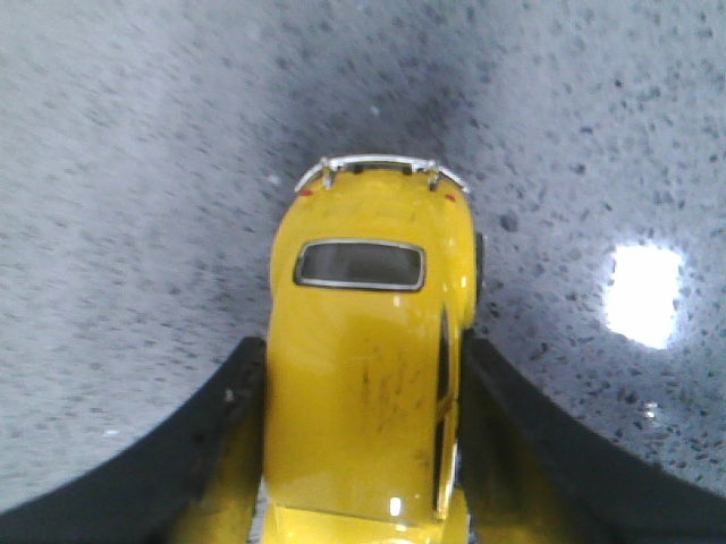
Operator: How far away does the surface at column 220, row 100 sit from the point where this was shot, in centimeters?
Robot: 15.5 cm.
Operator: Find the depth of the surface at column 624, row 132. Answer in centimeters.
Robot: 13.2 cm.
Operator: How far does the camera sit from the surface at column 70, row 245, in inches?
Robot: 6.7 in.
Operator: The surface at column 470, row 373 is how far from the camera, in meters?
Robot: 0.097 m.
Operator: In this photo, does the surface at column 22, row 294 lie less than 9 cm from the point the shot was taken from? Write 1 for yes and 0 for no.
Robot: 0
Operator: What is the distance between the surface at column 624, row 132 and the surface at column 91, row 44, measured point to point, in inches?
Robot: 5.8 in.
